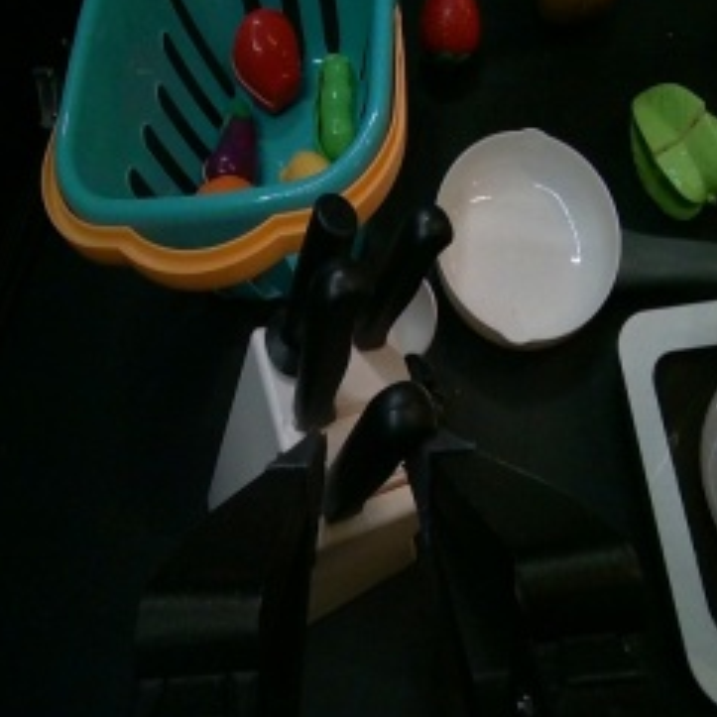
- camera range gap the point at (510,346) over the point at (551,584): 18.9 centimetres
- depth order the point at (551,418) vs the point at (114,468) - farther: The point at (114,468)
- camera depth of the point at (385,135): 20.5 centimetres
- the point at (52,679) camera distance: 27.6 centimetres
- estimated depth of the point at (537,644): 7.0 centimetres
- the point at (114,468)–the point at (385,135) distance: 24.2 centimetres
